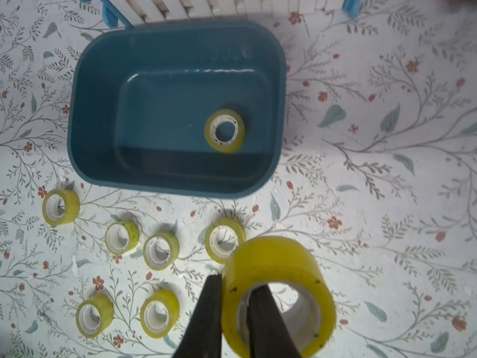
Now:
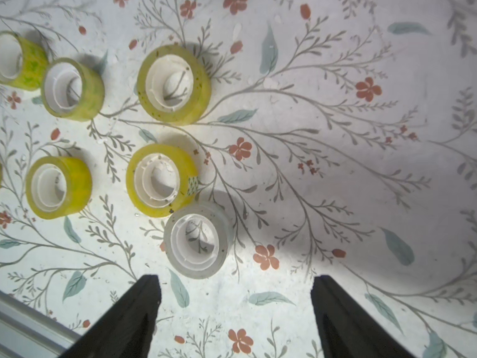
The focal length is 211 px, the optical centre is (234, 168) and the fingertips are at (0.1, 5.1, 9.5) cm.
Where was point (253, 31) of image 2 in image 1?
[263, 198]
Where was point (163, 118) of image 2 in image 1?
[223, 261]
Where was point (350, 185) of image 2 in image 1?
[339, 279]
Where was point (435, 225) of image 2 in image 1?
[392, 294]
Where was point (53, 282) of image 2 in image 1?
out of view
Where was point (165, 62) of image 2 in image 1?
[218, 228]
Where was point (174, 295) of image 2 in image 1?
out of view
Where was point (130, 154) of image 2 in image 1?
[202, 281]
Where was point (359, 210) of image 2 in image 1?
[348, 293]
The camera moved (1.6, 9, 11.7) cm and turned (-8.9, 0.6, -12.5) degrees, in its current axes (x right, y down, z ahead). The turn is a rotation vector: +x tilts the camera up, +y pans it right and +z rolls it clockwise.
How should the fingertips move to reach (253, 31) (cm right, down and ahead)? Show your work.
Match in image 1: (263, 198)
Lens distortion: small, but non-square pixels can throw off triangulation
Depth by eye ≈ 14.7 cm
Right of the camera ≈ 1.3 cm
Down from the camera ≈ -9.0 cm
Offset = (right, down, depth) − fingertips = (1.3, -9.0, 14.7) − (0.1, 5.1, 9.5) = (1.2, -14.1, 5.2) cm
Would closing now pinch that exact spot? no
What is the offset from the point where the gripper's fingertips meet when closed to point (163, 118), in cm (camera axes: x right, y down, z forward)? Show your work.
Match in image 1: (223, 261)
Lens distortion: small, but non-square pixels can throw off triangulation
Depth by eye ≈ 14.4 cm
Right of the camera ≈ -4.9 cm
Down from the camera ≈ -3.2 cm
Offset = (right, down, depth) − fingertips = (-4.9, -3.2, 14.4) − (0.1, 5.1, 9.5) = (-5.0, -8.3, 4.9) cm
Would closing now pinch that exact spot? no
